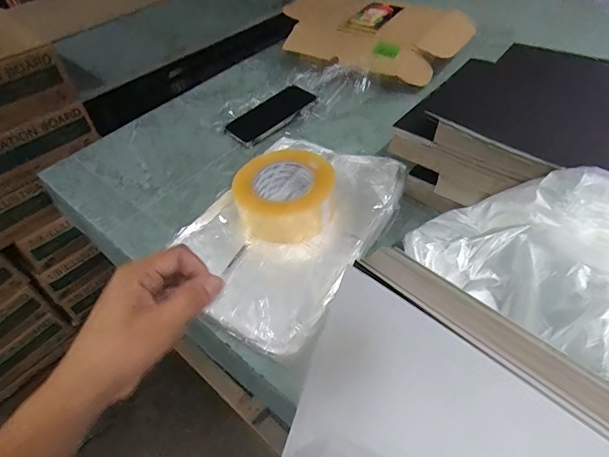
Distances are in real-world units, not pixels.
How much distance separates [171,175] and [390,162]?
1.162 ft

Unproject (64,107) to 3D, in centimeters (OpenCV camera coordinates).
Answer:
(-63.1, -31.8, 107.4)

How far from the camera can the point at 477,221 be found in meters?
0.486

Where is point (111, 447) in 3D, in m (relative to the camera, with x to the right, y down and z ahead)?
(-0.596, 0.675, 1.257)

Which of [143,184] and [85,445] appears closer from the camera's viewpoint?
[143,184]

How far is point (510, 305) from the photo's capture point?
40.2 centimetres

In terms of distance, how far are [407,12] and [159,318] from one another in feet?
2.925

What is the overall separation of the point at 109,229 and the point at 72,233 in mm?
707

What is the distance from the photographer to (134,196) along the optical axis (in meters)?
0.659

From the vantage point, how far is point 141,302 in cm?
26.9

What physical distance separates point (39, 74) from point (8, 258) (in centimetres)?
52.1

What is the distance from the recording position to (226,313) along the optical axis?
45.8 centimetres

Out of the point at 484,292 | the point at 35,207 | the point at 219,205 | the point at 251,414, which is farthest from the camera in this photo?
the point at 35,207

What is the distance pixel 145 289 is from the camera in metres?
0.268

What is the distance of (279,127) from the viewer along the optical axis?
2.420ft

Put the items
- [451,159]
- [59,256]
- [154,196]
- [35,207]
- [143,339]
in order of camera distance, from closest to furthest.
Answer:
[143,339]
[451,159]
[154,196]
[35,207]
[59,256]

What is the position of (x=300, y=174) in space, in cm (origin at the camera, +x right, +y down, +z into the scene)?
(-0.5, -7.7, 58.1)

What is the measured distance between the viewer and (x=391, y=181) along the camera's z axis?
0.573 meters

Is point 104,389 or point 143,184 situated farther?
point 143,184

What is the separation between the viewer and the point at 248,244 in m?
0.528

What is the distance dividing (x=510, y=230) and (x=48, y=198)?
1.176 metres

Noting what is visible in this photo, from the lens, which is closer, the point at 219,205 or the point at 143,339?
the point at 143,339

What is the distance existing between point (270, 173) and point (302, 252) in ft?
0.416
